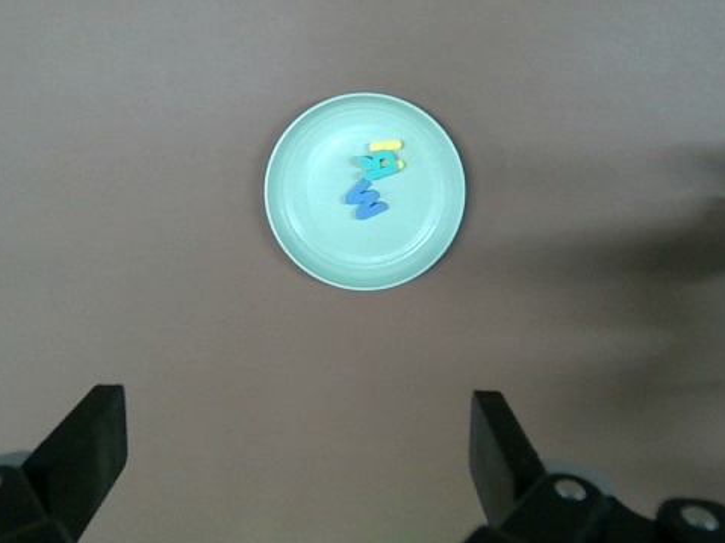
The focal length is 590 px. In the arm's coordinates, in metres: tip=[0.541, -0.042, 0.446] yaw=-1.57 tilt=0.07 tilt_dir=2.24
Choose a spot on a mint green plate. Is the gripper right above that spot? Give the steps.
Mint green plate: pixel (353, 253)
Going straight down, the gripper lands at: (350, 201)
Offset right in the image ≈ 0.002 m
Offset up in the image ≈ -0.055 m
Image right, in the arm's axes = (cos(yaw), sin(yaw)) = (cos(-1.57), sin(-1.57)) = (0.001, -1.000)
Image up, in the arm's axes = (-sin(yaw), cos(yaw)) = (1.000, 0.001)
Move = offset right * image right + offset up * image up = 0.002 * (0.001, -1.000) + (-0.055) * (1.000, 0.001) = (-0.055, -0.002) m
Target = tip + move = (0.541, -0.042) + (-0.055, -0.002) = (0.486, -0.044) m
Length of the move = sqrt((-0.055)^2 + (-0.002)^2) = 0.055 m
Lined up (within 0.02 m)? 0.055 >= 0.02, so no
